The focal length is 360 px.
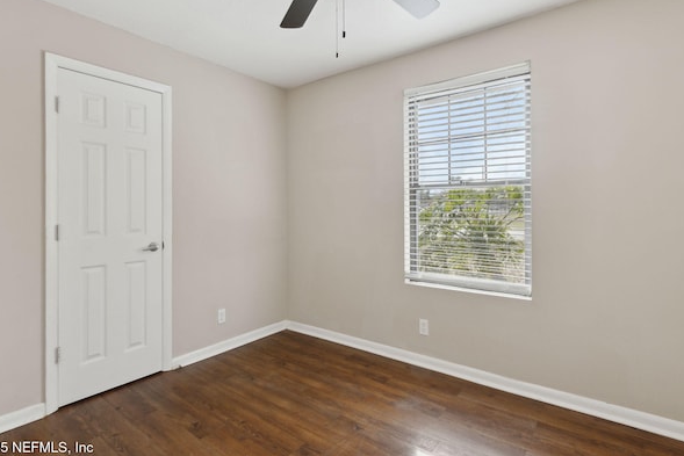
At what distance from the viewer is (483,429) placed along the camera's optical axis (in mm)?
2089

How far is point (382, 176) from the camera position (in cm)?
314

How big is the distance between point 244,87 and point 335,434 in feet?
9.85

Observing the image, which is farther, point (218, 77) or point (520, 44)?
point (218, 77)

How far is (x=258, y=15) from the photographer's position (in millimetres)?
2357

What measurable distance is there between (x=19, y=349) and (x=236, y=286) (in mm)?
1580

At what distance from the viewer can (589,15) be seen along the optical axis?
7.26 ft

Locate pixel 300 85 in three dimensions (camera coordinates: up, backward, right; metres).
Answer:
(1.49, -3.70, -0.44)

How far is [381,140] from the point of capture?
3141mm

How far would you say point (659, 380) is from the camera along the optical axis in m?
2.07

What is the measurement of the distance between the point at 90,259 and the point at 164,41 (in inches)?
67.4

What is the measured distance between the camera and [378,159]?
10.4ft

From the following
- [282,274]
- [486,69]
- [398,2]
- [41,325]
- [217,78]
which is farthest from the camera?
[282,274]

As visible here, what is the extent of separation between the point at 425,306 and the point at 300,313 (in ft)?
4.71

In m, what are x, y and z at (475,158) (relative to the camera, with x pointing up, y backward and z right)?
(0.52, -2.68, 1.00)

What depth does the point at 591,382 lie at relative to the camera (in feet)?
7.41

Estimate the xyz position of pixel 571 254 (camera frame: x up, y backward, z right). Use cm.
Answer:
(-17, -231, 147)

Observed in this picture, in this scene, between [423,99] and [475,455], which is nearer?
[475,455]

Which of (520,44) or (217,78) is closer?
(520,44)

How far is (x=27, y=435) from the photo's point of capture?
1999 mm

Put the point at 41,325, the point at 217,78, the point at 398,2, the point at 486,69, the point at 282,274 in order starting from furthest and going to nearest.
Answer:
the point at 282,274 > the point at 217,78 > the point at 486,69 > the point at 41,325 > the point at 398,2

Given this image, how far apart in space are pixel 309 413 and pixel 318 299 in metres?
1.44

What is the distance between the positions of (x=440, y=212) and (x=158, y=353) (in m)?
2.49
